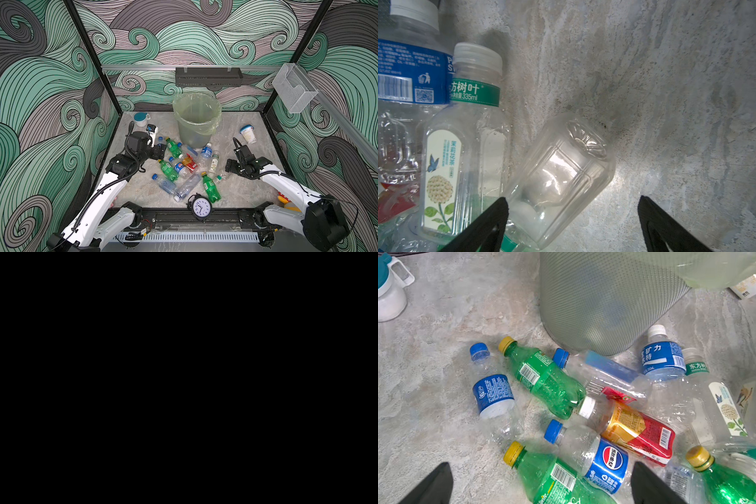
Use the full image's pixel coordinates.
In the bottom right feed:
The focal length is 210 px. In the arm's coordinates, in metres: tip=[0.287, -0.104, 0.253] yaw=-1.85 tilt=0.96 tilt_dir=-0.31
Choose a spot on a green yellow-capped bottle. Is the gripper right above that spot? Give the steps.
Green yellow-capped bottle: at (558, 484)
Going straight down, the gripper lands at: (531, 471)
Gap right in the image ≈ 0.032 m
Gap up in the image ≈ -0.013 m
Image right, in the arm's axes = (cos(yaw), sin(yaw)) = (cos(-1.85), sin(-1.85)) = (-0.276, -0.961)
Image up, in the arm's axes = (-sin(yaw), cos(yaw)) = (0.961, -0.276)
Move = gap right · image right + gap up · image up = 0.032 · (-0.276, -0.961) + (-0.013) · (0.961, -0.276) = (-0.021, -0.027) m
Target = tip + move = (0.287, -0.104) + (-0.021, -0.027) = (0.266, -0.131) m
Distance to move = √((-0.021)² + (-0.027)²) = 0.034 m
Lined up (within 0.02 m)? 0.034 ≥ 0.02, so no
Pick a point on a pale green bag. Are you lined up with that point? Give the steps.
Pale green bag: at (619, 271)
Going straight down, the gripper lands at: (531, 471)
Gap right in the image ≈ 0.085 m
Gap up in the image ≈ 0.169 m
Image right, in the arm's axes = (cos(yaw), sin(yaw)) = (cos(-1.85), sin(-1.85)) = (-0.276, -0.961)
Image up, in the arm's axes = (-sin(yaw), cos(yaw)) = (0.961, -0.276)
Move = gap right · image right + gap up · image up = 0.085 · (-0.276, -0.961) + 0.169 · (0.961, -0.276) = (0.139, -0.128) m
Target = tip + move = (0.287, -0.104) + (0.139, -0.128) = (0.426, -0.232) m
Distance to move = √(0.139² + (-0.128)²) = 0.189 m
Lined up (within 0.02 m)? 0.189 ≥ 0.02, so no
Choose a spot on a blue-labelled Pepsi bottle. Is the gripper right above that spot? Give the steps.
Blue-labelled Pepsi bottle: at (596, 458)
Going straight down, the gripper lands at: (531, 471)
Gap right in the image ≈ 0.085 m
Gap up in the image ≈ 0.014 m
Image right, in the arm's axes = (cos(yaw), sin(yaw)) = (cos(-1.85), sin(-1.85)) = (-0.276, -0.961)
Image up, in the arm's axes = (-sin(yaw), cos(yaw)) = (0.961, -0.276)
Move = gap right · image right + gap up · image up = 0.085 · (-0.276, -0.961) + 0.014 · (0.961, -0.276) = (-0.010, -0.086) m
Target = tip + move = (0.287, -0.104) + (-0.010, -0.086) = (0.277, -0.190) m
Distance to move = √((-0.010)² + (-0.086)²) = 0.087 m
Lined up (within 0.02 m)? 0.087 ≥ 0.02, so no
